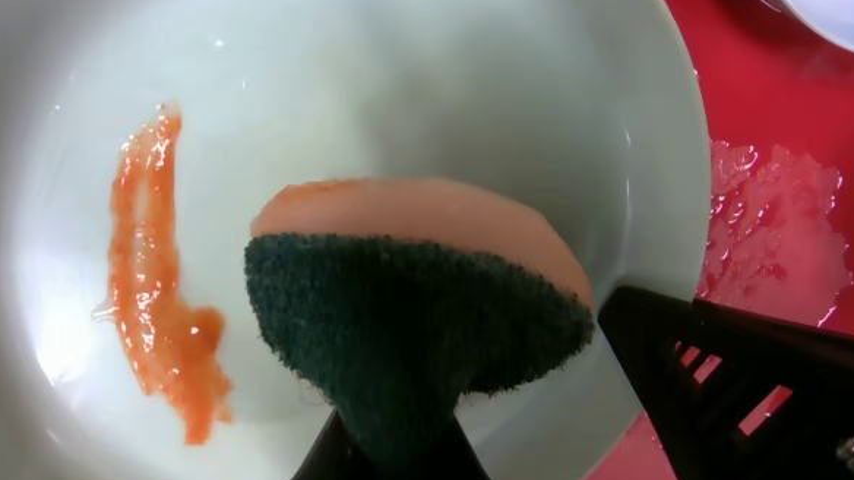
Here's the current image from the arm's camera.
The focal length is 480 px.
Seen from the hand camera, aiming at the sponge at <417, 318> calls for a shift up.
